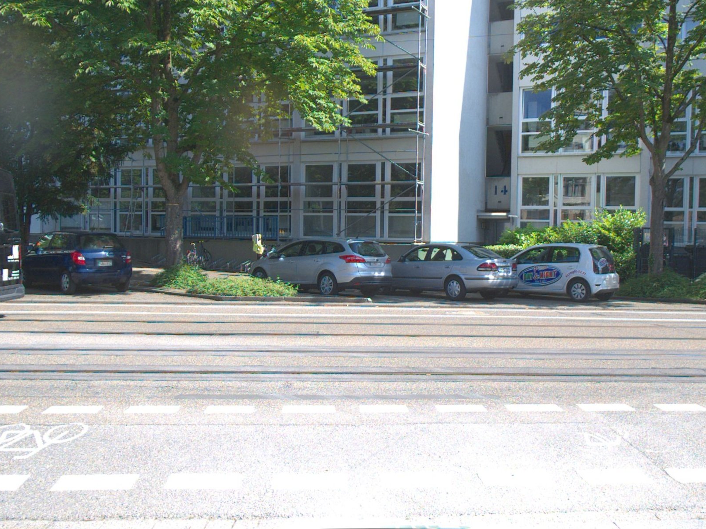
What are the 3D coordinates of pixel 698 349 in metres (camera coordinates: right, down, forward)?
(5.00, 1.17, 10.16)

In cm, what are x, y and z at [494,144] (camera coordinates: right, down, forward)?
(706, -572, 3534)

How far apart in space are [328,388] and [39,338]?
5564mm

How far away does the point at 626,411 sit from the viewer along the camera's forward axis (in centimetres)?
660

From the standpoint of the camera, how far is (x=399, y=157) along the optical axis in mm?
26591

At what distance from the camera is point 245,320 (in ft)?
43.3

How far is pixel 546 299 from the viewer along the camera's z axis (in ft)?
63.7

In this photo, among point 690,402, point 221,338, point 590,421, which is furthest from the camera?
point 221,338

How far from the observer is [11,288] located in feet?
37.4

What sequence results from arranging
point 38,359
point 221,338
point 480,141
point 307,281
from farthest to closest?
point 480,141
point 307,281
point 221,338
point 38,359

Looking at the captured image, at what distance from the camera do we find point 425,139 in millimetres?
26147

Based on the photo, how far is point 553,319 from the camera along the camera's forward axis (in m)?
14.0

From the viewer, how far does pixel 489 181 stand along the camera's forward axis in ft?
109

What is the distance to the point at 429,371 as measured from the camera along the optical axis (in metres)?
8.41

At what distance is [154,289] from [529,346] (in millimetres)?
11899

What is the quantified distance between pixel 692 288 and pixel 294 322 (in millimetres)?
11885

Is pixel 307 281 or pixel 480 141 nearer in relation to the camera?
pixel 307 281

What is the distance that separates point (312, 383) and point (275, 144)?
22.1 metres

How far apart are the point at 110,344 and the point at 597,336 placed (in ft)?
24.7

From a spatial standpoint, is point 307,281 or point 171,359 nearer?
point 171,359

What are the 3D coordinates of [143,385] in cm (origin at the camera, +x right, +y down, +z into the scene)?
(-220, 120, 755)

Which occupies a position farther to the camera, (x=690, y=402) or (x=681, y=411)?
(x=690, y=402)

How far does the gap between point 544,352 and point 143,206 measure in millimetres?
25099
